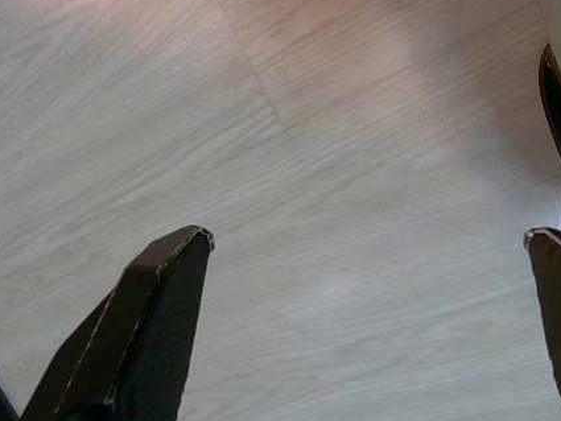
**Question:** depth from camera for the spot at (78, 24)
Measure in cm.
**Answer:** 54.7

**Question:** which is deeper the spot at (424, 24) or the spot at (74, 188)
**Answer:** spot at (74, 188)

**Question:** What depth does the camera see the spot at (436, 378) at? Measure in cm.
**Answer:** 56.8

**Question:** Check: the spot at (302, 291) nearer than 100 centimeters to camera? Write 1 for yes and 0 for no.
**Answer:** 1

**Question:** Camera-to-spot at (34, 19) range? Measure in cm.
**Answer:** 56.0

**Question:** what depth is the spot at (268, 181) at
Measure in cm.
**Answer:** 53.9

